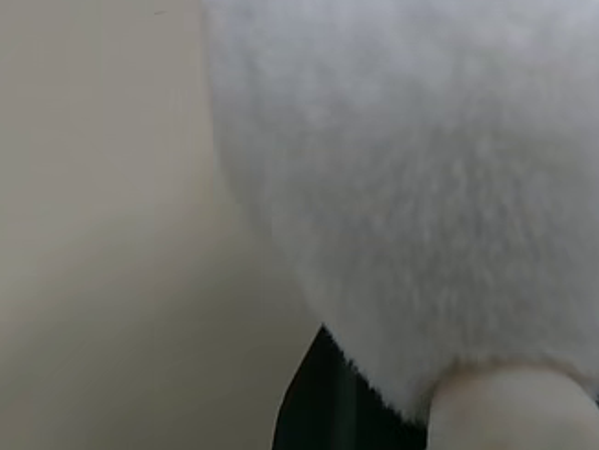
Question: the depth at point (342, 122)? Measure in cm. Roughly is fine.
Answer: Around 6 cm.

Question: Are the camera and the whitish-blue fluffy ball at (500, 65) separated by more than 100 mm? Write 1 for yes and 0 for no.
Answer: 0

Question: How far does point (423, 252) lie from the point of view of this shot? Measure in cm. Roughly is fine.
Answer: 6 cm.

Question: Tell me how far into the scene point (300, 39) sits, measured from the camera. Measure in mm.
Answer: It's about 59 mm away.

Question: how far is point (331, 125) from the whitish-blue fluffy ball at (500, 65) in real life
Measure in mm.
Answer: Roughly 14 mm.

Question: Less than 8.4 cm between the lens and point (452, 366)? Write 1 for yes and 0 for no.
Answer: 1

